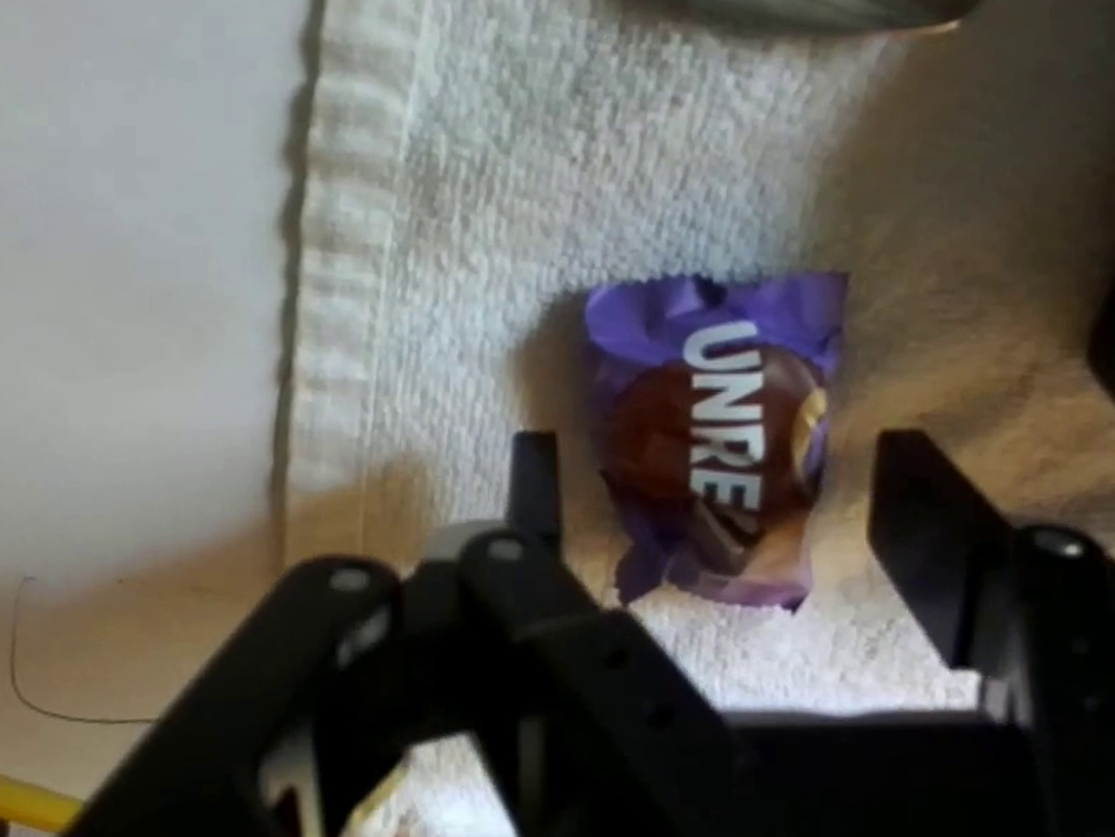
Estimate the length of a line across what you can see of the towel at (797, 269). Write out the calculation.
Real size ≈ 13.9 cm
Edge pixels: (300, 231), (1103, 293)
Size in the image = √((1103 − 300)² + (293 − 231)²) = 805 px
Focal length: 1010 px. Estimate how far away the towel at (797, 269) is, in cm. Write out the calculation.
Depth = focal length × real size / size in the image = 1010 × 13.9 / 805 = 17.4 cm
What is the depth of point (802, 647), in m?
0.206
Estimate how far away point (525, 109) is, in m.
0.161
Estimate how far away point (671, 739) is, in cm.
8.4
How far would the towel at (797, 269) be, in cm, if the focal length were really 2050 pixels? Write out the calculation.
Depth = focal length × real size / size in the image = 2050 × 13.9 / 805 = 35.4 cm
